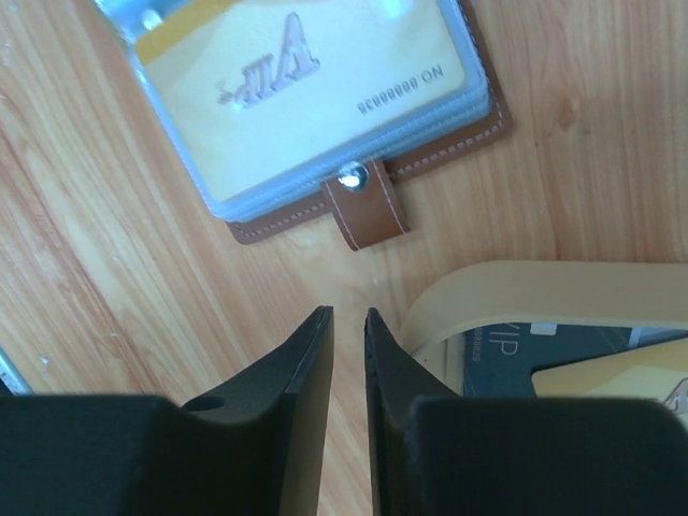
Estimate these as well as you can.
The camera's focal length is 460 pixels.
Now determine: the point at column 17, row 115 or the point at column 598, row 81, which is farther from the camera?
The point at column 17, row 115
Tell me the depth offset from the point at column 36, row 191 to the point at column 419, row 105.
-0.059 metres
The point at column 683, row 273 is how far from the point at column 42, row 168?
0.227 metres
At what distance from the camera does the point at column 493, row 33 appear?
0.131 metres
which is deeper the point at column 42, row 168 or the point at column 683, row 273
The point at column 42, row 168
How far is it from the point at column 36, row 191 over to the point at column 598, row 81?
0.204 metres
